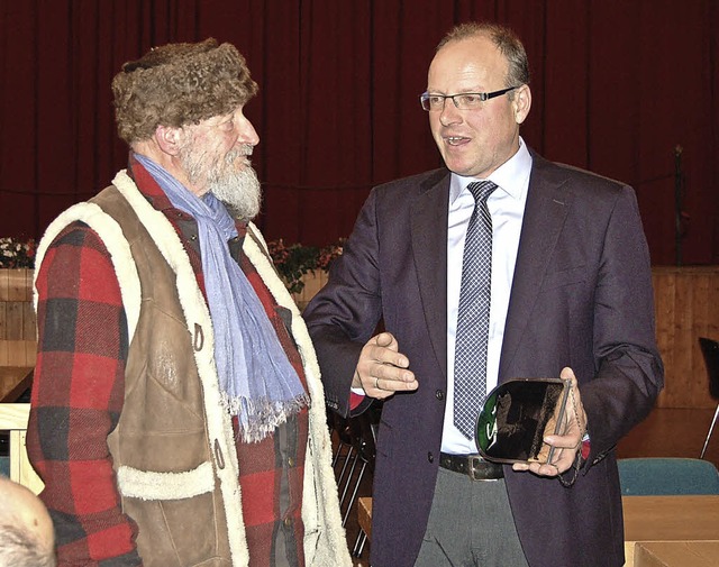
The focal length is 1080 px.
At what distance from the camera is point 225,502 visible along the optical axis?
1.98 metres

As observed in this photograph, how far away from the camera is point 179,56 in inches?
82.6

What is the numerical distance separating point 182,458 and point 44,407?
0.85 ft

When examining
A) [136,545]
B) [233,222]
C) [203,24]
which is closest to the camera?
[136,545]

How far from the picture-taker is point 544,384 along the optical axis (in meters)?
1.90

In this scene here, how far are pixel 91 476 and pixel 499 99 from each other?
1.17 metres

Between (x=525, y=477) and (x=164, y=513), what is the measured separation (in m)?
0.72

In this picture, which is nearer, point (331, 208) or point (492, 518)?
point (492, 518)

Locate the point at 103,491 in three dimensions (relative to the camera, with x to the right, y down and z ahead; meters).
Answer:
(-0.44, 0.36, 1.85)

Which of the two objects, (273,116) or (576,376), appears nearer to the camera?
(576,376)

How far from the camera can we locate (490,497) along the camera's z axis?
2.20 metres

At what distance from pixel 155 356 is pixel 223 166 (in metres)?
0.45

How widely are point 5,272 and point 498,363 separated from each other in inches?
244

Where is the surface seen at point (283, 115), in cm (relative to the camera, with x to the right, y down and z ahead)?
(-84, -186, 1195)

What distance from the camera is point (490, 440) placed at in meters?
1.97

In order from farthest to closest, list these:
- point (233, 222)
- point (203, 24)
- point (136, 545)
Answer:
point (203, 24) > point (233, 222) > point (136, 545)

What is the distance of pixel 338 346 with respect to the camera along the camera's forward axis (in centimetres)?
236

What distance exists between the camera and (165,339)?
76.4 inches

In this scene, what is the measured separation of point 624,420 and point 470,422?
12.0 inches

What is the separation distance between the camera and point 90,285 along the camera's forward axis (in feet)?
6.14

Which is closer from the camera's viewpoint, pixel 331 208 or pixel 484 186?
pixel 484 186

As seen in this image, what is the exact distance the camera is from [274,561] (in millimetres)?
2131

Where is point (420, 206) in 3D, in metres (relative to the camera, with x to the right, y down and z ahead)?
(0.14, -0.17, 2.41)
